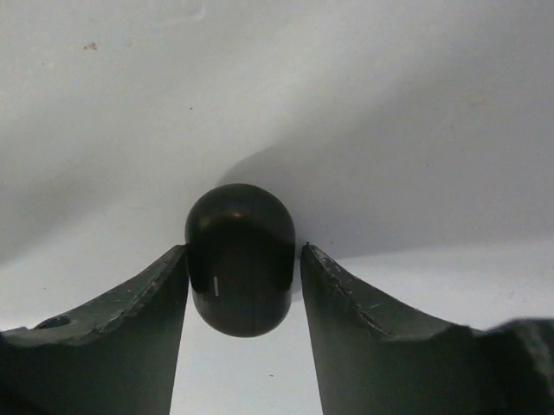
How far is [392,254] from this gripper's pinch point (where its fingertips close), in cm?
5.9

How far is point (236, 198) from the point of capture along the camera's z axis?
128 millimetres

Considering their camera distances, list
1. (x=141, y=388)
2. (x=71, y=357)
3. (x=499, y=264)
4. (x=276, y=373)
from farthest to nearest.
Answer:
1. (x=276, y=373)
2. (x=499, y=264)
3. (x=141, y=388)
4. (x=71, y=357)

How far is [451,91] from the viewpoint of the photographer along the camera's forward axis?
0.117 metres

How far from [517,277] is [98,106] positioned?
0.171 m

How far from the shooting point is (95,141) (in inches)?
5.14

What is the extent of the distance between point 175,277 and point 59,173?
0.068 metres

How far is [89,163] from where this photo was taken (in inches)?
5.33

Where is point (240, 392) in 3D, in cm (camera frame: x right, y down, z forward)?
(-2.1, 10.3, 20.5)

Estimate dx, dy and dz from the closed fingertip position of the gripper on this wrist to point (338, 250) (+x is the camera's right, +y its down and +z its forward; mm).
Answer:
(38, -1, 2)

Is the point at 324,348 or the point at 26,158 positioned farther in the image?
the point at 26,158

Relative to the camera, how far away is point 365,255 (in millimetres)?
151

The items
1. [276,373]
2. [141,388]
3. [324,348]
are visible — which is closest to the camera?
[141,388]

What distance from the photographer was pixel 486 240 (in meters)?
0.145

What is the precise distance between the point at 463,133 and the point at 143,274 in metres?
0.109

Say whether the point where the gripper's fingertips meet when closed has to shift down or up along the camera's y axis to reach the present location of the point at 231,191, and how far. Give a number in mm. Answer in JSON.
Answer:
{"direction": "up", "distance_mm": 23}

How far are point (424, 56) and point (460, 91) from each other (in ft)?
0.053

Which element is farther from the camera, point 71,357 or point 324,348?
point 324,348

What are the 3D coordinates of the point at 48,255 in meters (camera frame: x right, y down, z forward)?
(-0.104, 0.022, 0.161)

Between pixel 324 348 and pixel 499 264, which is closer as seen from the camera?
pixel 324 348

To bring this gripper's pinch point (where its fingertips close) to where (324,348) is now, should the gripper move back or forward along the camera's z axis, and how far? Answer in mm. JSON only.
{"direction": "back", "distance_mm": 45}

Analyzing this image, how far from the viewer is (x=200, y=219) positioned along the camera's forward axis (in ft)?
0.425

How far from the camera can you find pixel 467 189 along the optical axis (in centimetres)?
13.4

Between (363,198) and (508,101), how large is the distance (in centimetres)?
5.2

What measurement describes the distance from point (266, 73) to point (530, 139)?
0.086 meters

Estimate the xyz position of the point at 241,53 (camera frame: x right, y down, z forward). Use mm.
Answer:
(-11, -47, 114)

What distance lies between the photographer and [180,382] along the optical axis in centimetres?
20.4
